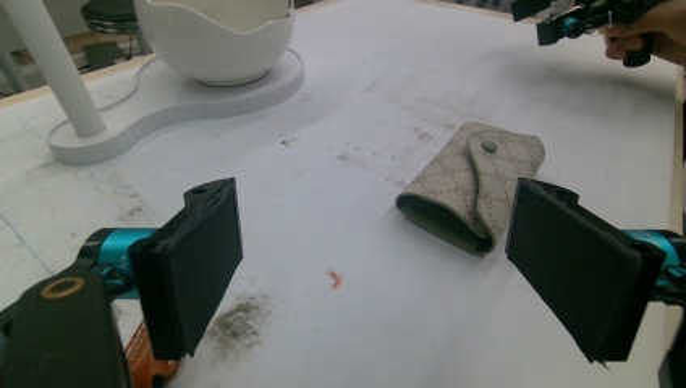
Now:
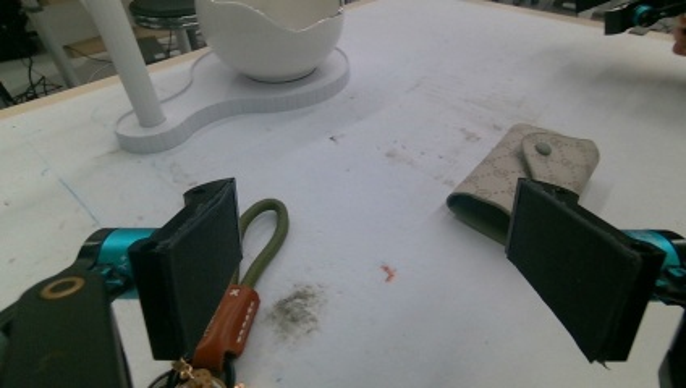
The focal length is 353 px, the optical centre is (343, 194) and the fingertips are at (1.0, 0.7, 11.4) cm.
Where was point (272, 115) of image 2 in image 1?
[223, 120]
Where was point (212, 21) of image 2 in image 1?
[154, 25]
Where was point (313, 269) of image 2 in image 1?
[257, 279]
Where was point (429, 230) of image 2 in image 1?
[379, 232]
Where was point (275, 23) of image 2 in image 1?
[220, 25]
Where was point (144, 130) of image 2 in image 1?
[81, 140]
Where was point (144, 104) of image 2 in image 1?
[80, 113]
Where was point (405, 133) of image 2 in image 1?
[358, 134]
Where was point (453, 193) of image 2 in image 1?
[402, 193]
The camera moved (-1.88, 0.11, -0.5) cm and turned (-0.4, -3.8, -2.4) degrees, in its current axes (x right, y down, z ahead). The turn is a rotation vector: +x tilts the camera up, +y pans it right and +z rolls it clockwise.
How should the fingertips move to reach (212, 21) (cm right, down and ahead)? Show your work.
In image 1: (154, 25)
Lens distortion: small, but the parallax is too slight for a reliable depth
Depth by eye ≈ 29.4 cm
Right of the camera = (x - centre x) · depth / focal length = (212 - 343) · 29.4 / 353 = -10.9 cm
Down from the camera = (y - centre y) · depth / focal length = (21 - 194) · 29.4 / 353 = -14.4 cm
Offset = (right, down, depth) - fingertips = (-10.9, -14.4, 29.4) - (1.0, 0.7, 11.4) = (-11.9, -15.1, 18.0) cm
Would closing now pinch that exact spot? no
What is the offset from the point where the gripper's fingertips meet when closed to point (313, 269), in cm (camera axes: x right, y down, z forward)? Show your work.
In image 1: (257, 279)
Lens distortion: small
Corrected for the turn = (257, 279) rotated by (0.4, 3.8, 2.4) degrees = (278, 272)
Shift in x = 278 - 313 = -35 px
Pixels from centre = 278 - 343 = -65 px
Depth = (focal length · move right - pixels from centre · move ahead) / shift = (353 · (-1.88) - (-65) · (-0.5)) / (-35) = (-663.64 - 32.5) / (-35) = -696.14 / (-35) = 19.9 cm
Right of the camera = (x - centre x) · depth / focal length = (313 - 343) · 19.9 / 353 = -1.7 cm
Down from the camera = (y - centre y) · depth / focal length = (269 - 194) · 19.9 / 353 = 4.2 cm
Offset = (right, down, depth) - fingertips = (-1.7, 4.2, 19.9) - (1.0, 0.7, 11.4) = (-2.7, 3.5, 8.5) cm
Would closing now pinch that exact spot? no
